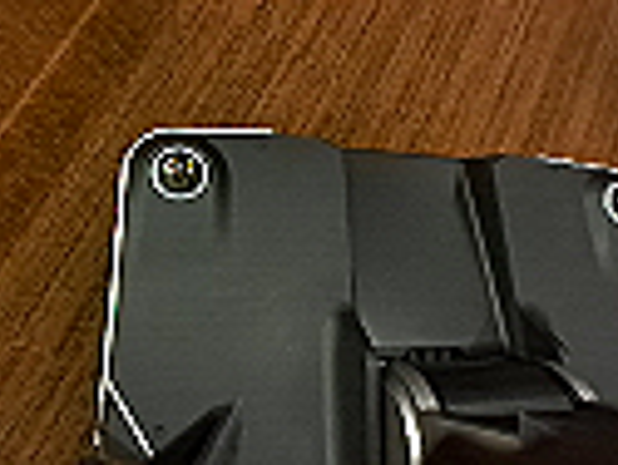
Input: How far is the surface at (546,131) from where the picture was taken?
Output: 92.4 cm.
Input: How far is the surface at (536,234) from where the picture was taken?
Output: 53.6 cm.
Input: How far is the surface at (76,259) from where the picture was taken?
Output: 65.4 cm.
Input: How far is the surface at (501,150) from where the picture was taken?
Output: 87.5 cm.
Input: How far is the surface at (556,170) from where the picture was taken?
Output: 57.1 cm.
